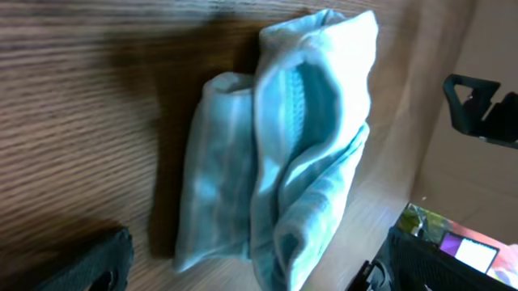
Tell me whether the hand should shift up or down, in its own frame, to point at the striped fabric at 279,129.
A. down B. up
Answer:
B. up
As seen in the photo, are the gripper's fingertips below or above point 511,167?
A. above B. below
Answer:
B. below
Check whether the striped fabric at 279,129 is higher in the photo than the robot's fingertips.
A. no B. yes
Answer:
B. yes
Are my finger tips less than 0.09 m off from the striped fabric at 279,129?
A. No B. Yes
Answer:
B. Yes
